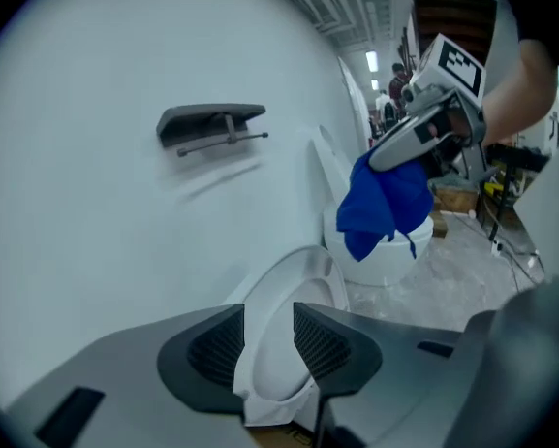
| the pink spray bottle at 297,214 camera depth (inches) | not in frame |
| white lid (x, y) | 296,296 |
